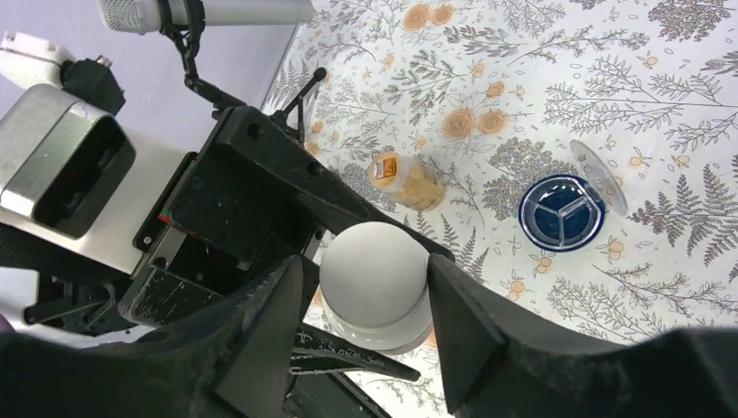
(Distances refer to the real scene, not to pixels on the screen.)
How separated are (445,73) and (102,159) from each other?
43.3 centimetres

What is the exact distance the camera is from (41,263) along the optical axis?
20.1 cm

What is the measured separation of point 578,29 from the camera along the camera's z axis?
1.356 ft

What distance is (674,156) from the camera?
342 mm

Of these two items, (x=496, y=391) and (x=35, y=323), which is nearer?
(x=496, y=391)

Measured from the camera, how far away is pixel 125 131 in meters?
0.160

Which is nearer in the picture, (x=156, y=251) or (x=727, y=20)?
(x=156, y=251)

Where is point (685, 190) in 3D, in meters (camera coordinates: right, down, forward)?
(0.267, -0.015, 0.332)

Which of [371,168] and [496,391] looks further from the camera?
[371,168]

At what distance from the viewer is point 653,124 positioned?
1.168 feet

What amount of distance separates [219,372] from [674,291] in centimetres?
37.7

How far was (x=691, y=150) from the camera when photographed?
336 mm

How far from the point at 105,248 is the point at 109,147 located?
0.043 metres

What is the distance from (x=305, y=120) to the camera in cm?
63.1

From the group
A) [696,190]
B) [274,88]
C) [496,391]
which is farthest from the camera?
[274,88]

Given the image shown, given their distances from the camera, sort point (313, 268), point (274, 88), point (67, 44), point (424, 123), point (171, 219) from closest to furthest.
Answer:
point (171, 219)
point (313, 268)
point (424, 123)
point (67, 44)
point (274, 88)

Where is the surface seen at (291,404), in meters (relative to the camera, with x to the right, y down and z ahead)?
(-0.103, 0.260, 0.518)

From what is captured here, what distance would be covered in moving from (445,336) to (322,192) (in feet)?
0.314

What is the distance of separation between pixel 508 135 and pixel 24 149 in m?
0.411

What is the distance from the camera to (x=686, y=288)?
0.318 metres

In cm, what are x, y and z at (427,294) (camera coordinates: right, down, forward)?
(2.1, 3.0, 14.1)

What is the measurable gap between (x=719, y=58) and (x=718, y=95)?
0.110 feet

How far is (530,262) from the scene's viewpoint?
39.1cm
